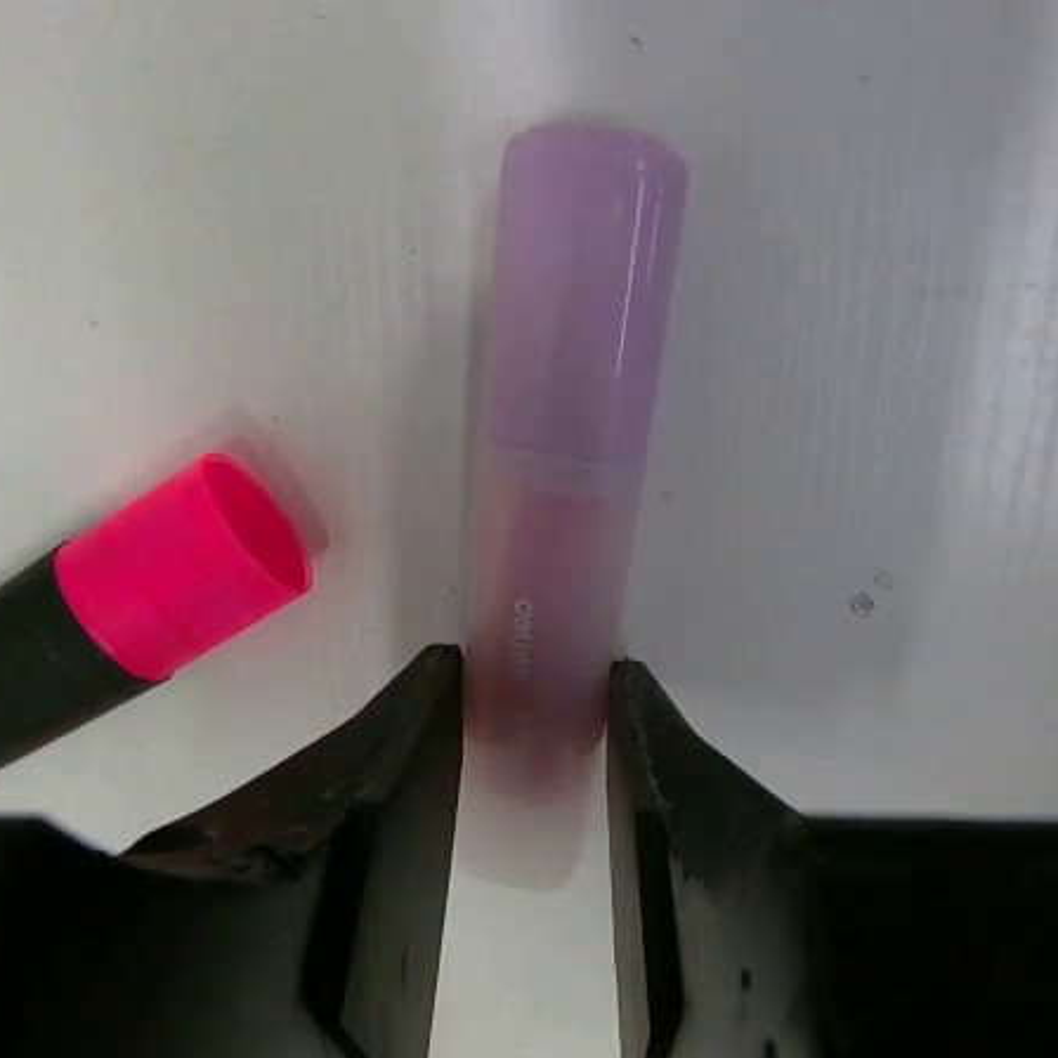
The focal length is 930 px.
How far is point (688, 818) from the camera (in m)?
0.082
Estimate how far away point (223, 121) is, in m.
0.129
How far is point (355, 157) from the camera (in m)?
0.129
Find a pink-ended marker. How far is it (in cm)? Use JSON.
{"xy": [589, 199], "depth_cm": 11.8}
